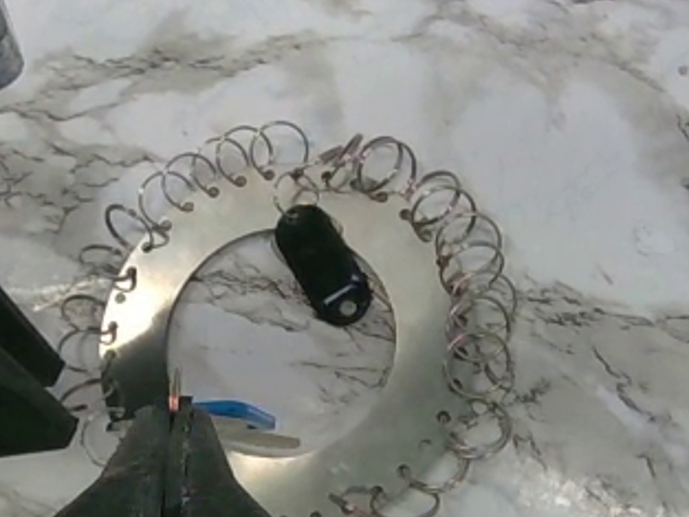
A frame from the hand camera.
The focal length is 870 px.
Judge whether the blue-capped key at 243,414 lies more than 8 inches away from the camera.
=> Yep.
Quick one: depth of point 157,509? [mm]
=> Its depth is about 95 millimeters.
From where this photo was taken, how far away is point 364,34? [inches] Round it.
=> About 14 inches.
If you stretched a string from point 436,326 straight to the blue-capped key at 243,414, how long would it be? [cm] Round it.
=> I get 8 centimeters.
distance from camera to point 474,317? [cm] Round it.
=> I'd say 31 centimeters.
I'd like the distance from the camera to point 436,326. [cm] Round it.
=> Around 31 centimeters.
